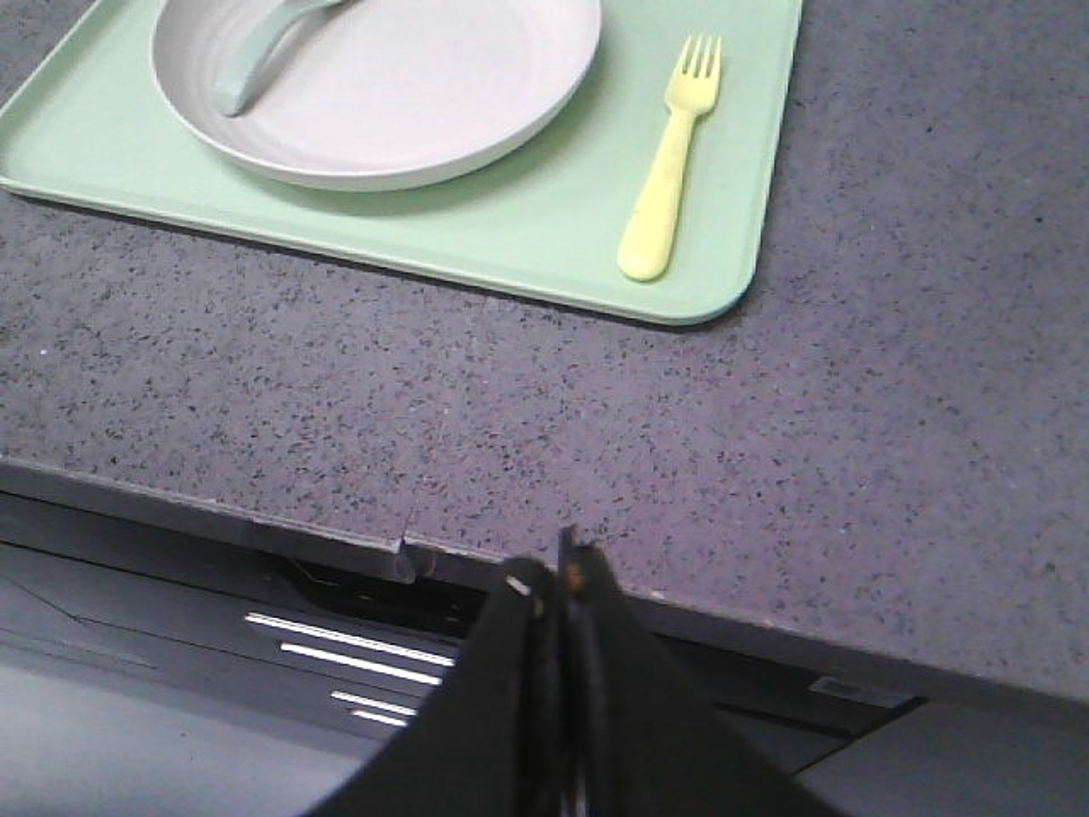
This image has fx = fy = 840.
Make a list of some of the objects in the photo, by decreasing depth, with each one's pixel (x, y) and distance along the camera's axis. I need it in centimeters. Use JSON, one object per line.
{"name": "white plate", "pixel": [363, 94], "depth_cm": 42.9}
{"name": "light green tray", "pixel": [91, 128], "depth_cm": 42.3}
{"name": "pale green spoon", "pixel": [235, 85], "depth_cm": 41.5}
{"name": "yellow fork", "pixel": [645, 247], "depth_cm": 37.1}

